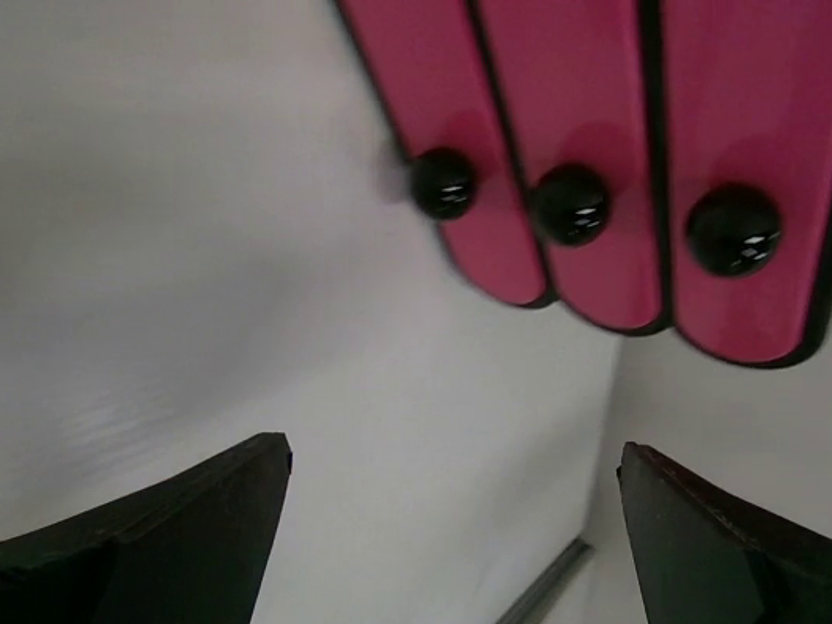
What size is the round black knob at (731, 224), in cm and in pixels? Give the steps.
Physical size ≈ 2.9 cm
Edges: (714, 189), (754, 269)
Size in the image = √((754 − 714)² + (269 − 189)²) = 89 px
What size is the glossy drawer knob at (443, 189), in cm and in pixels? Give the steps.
Physical size ≈ 2.8 cm
Edges: (443, 148), (443, 220)
Size in the image = 220 − 148 = 72 px
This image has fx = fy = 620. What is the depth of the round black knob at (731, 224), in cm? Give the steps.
Distance = focal length × physical size / size in the image = 620 × 2.9 / 89 = 20.2 cm
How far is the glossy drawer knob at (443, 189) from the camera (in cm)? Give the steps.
Distance = focal length × physical size / size in the image = 620 × 2.8 / 72 = 24.1 cm
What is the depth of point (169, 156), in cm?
19.2
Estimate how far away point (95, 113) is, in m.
0.172
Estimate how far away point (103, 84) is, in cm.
17.1
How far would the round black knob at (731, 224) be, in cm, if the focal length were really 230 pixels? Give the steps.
Distance = focal length × physical size / size in the image = 230 × 2.9 / 89 = 7.5 cm
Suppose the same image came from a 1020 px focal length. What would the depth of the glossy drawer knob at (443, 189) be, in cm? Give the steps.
Distance = focal length × physical size / size in the image = 1020 × 2.8 / 72 = 39.7 cm
